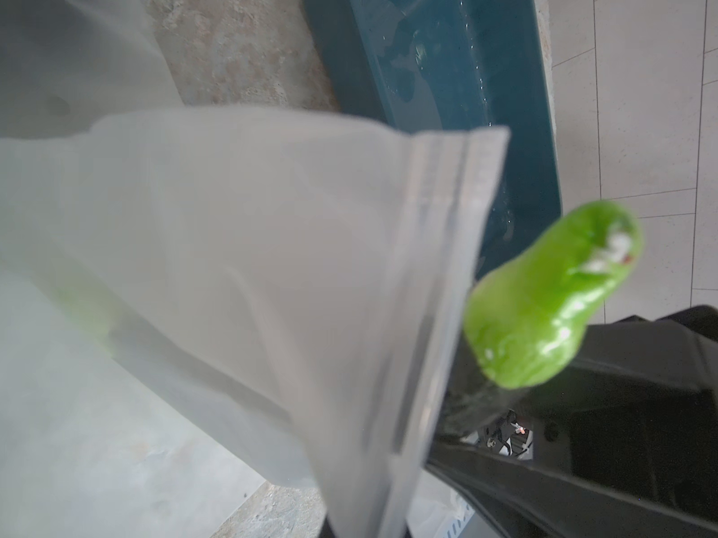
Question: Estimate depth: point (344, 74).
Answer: 0.234 metres.

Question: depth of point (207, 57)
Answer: 0.201 metres.

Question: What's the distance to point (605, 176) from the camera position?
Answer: 0.535 metres.

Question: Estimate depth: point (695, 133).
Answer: 0.440 metres.

